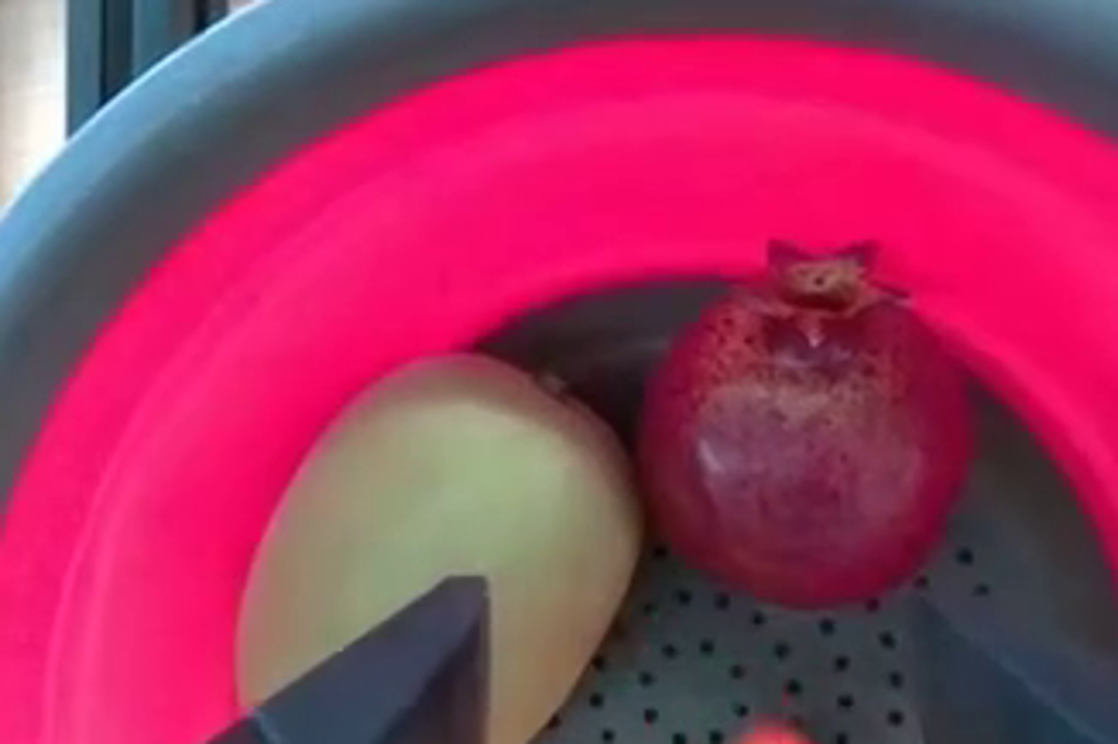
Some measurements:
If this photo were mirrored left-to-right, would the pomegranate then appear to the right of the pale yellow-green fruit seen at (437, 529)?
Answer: no
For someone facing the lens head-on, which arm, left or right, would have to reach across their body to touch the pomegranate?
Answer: right
